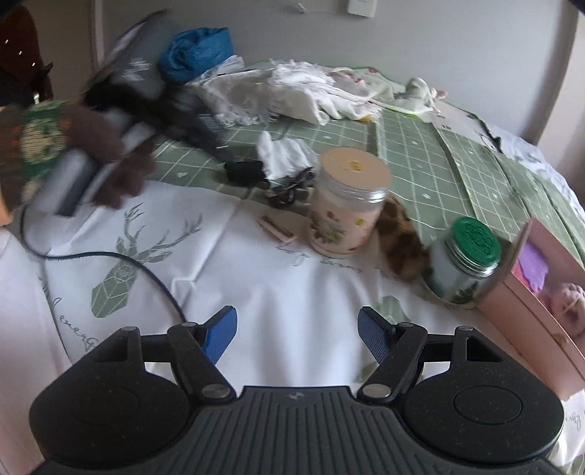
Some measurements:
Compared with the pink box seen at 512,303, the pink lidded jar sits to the left in the photo.
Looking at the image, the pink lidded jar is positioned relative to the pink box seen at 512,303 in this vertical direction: up.
